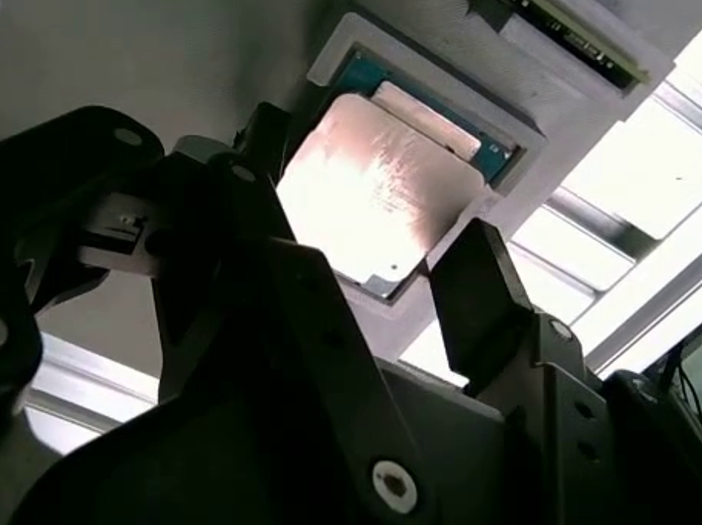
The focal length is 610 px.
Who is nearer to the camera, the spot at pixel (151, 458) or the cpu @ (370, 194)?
The spot at pixel (151, 458) is in front.

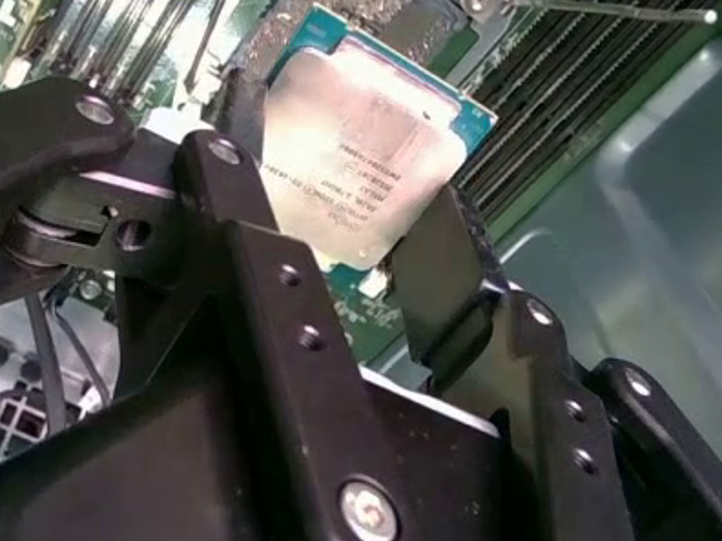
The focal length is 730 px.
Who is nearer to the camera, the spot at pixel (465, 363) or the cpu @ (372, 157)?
The spot at pixel (465, 363) is in front.

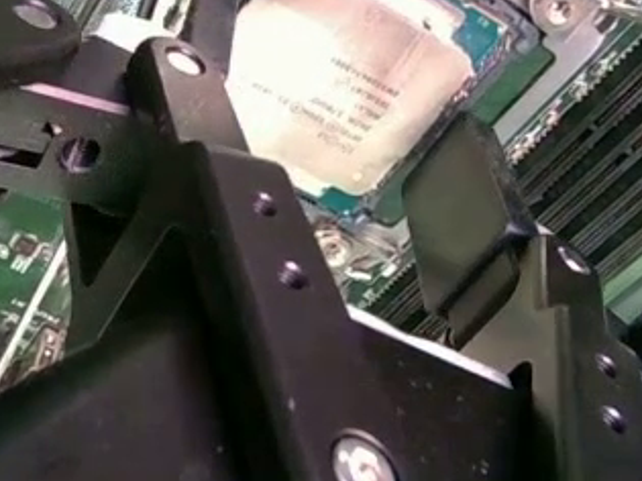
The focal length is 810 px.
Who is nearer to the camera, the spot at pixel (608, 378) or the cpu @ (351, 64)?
The spot at pixel (608, 378) is in front.

